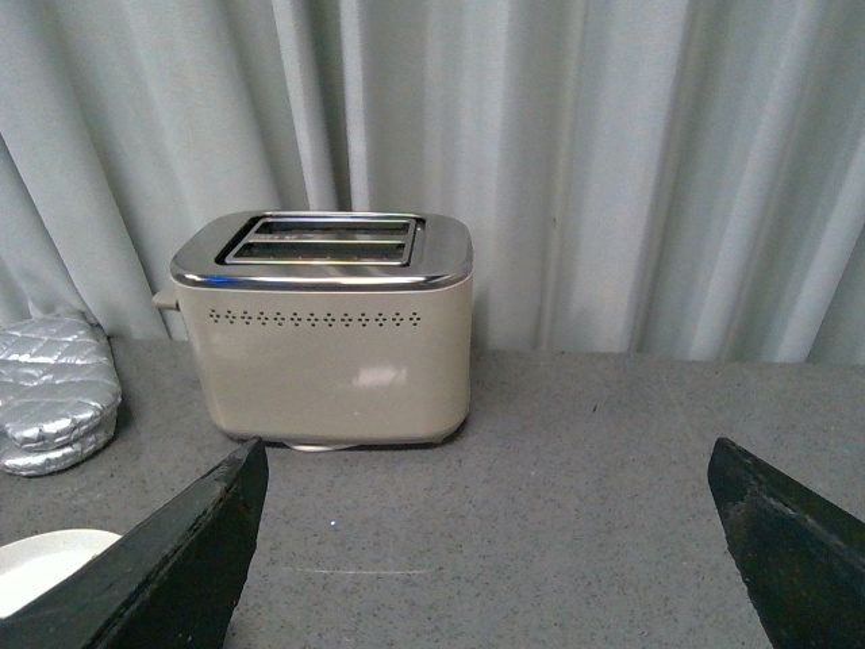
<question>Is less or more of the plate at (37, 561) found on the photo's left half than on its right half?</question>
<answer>more</answer>
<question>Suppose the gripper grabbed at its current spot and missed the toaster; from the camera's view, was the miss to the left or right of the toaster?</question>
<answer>right</answer>
